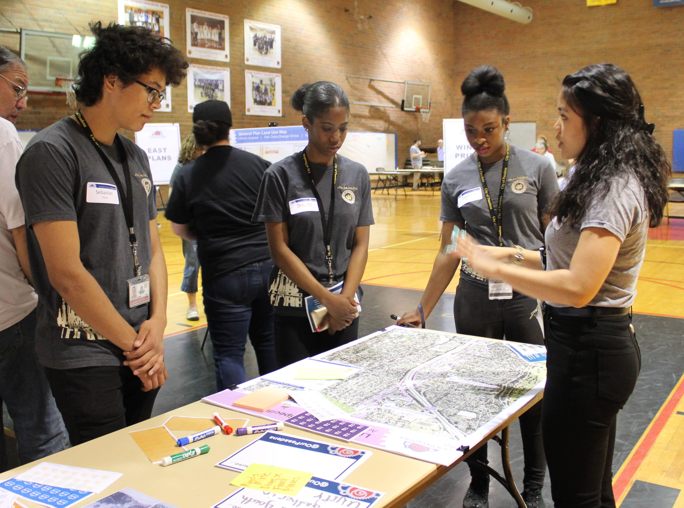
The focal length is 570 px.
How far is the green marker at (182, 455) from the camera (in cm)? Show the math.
Opposite edges: (161, 463), (209, 448)
True size across the view ≈ 10.4 cm
Size in the image = √((209 − 161)² + (463 − 448)²) = 50 px
Distance from the camera = focal length × true size ÷ size in the image = 570 × 10.4 ÷ 50 = 118.6 cm
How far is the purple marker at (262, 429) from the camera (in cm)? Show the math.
Opposite edges: (235, 431), (284, 425)
True size across the view ≈ 11.1 cm
Size in the image = √((284 − 235)² + (431 − 425)²) = 49 px
Distance from the camera = focal length × true size ÷ size in the image = 570 × 11.1 ÷ 49 = 129.1 cm
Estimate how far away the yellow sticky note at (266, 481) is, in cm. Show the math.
Opposite edges: (230, 483), (312, 474)
True size across the view ≈ 15.5 cm
Size in the image = √((312 − 230)² + (483 − 474)²) = 82 px
Distance from the camera = focal length × true size ÷ size in the image = 570 × 15.5 ÷ 82 = 107.7 cm
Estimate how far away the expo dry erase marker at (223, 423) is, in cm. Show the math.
Opposite edges: (213, 413), (231, 433)
True size across the view ≈ 6.2 cm
Size in the image = √((231 − 213)² + (433 − 413)²) = 27 px
Distance from the camera = focal length × true size ÷ size in the image = 570 × 6.2 ÷ 27 = 130.9 cm
